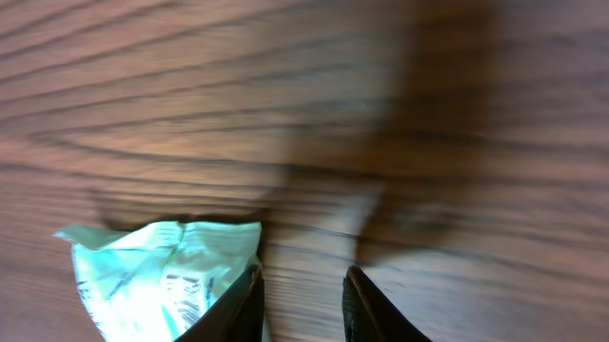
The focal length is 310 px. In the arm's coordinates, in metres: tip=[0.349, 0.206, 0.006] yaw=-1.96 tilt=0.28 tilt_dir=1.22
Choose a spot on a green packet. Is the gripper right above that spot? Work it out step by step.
Green packet: at (155, 272)
Spot straight below the gripper: (311, 255)
Error right in the picture ≈ -0.051 m
Error up in the picture ≈ -0.006 m
Picture right, in the arm's axes = (cos(yaw), sin(yaw)) = (cos(-1.96), sin(-1.96)) = (-0.379, -0.925)
Picture up, in the arm's axes = (-sin(yaw), cos(yaw)) = (0.925, -0.379)
Move = error right × picture right + error up × picture up = -0.051 × (-0.379, -0.925) + (-0.006) × (0.925, -0.379) = (0.014, 0.049) m
Target = tip + move = (0.349, 0.206) + (0.014, 0.049) = (0.363, 0.255) m
Distance to move = √(0.014² + 0.049²) = 0.051 m
Lined up (within 0.02 m)? 0.051 ≥ 0.02, so no
